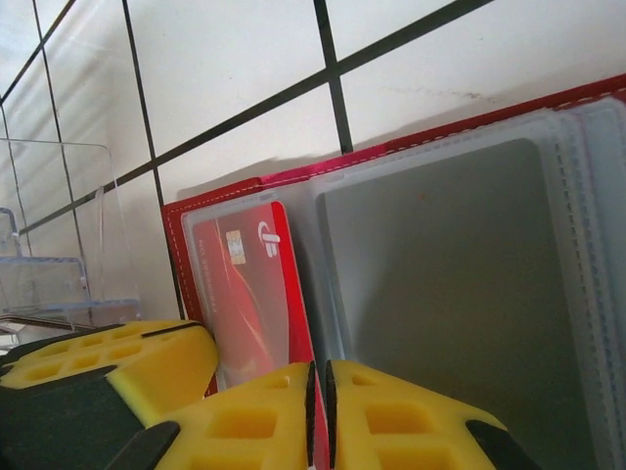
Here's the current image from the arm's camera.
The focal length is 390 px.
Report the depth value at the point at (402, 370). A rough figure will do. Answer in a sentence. The depth of the point at (402, 370) is 4 inches.
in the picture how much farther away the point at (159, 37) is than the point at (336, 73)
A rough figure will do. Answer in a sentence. The additional distance from the camera to the point at (159, 37), beyond the point at (336, 73), is 2 inches.
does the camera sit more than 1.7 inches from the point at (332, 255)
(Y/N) Y
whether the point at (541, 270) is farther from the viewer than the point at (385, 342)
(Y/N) N
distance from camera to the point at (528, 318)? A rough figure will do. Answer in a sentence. Looking through the camera, the point at (528, 318) is about 3 inches away.
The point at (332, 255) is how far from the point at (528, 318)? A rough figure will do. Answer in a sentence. The actual distance between the point at (528, 318) and the point at (332, 255) is close to 2 inches.
